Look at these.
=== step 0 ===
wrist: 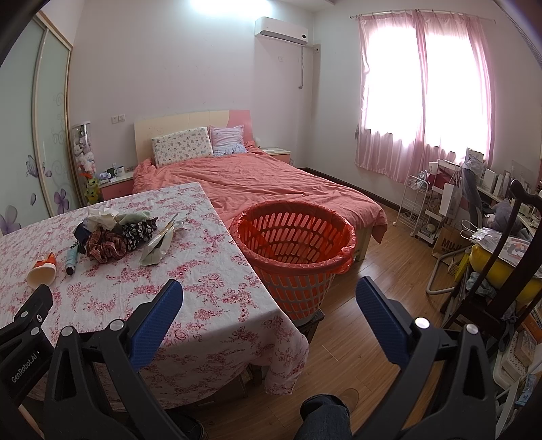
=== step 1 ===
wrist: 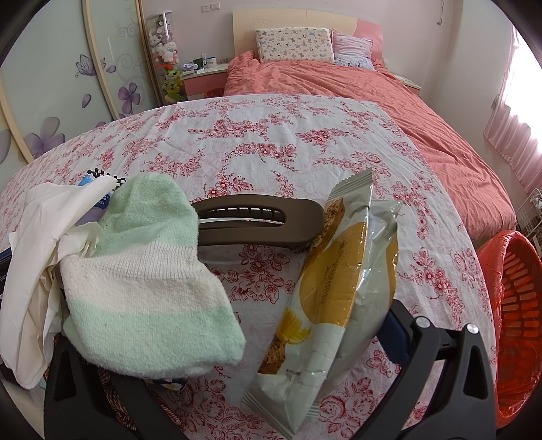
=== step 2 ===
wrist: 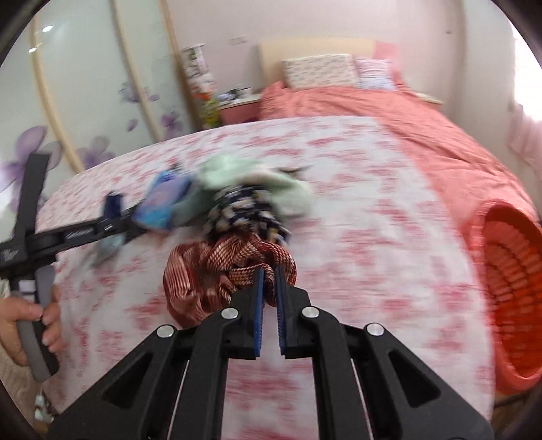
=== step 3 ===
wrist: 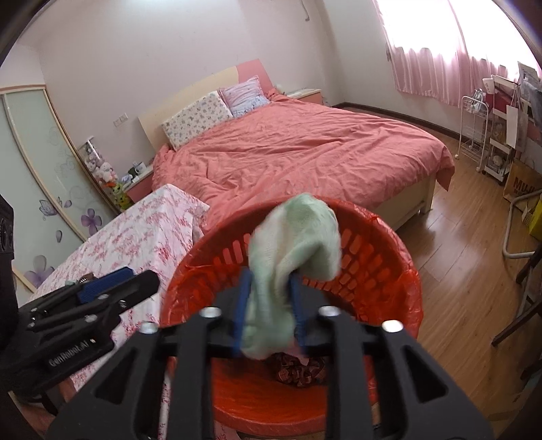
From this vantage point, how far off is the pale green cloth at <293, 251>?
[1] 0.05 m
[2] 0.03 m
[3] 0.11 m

3

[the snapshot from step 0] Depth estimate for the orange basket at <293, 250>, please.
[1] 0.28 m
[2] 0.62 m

2

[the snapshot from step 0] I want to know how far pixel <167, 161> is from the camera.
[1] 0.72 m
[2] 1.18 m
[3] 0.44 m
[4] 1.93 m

4

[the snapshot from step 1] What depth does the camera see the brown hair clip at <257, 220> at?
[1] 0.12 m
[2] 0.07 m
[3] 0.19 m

1

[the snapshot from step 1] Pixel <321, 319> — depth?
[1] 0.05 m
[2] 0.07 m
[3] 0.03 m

2

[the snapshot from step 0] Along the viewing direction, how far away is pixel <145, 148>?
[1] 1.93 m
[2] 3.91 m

1

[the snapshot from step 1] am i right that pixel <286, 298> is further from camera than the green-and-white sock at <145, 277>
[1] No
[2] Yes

2

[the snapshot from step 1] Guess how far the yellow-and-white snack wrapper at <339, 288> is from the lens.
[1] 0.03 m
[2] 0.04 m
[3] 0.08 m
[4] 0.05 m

3

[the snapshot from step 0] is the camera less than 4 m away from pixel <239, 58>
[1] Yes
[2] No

1

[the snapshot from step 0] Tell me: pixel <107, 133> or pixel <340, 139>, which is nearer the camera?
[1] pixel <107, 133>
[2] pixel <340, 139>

1

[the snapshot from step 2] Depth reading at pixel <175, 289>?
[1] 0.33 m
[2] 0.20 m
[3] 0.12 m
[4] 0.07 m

3

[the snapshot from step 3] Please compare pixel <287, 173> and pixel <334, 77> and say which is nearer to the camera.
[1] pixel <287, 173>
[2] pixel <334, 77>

1

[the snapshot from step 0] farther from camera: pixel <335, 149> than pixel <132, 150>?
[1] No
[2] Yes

2

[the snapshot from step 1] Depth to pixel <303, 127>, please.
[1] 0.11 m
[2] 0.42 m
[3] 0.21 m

3

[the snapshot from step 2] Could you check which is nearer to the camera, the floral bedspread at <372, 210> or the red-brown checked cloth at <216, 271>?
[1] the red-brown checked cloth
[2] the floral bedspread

1

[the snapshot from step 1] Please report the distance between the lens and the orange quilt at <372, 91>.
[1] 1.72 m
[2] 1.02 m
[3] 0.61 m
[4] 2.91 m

2

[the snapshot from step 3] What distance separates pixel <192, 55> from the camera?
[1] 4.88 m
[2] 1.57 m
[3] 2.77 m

2

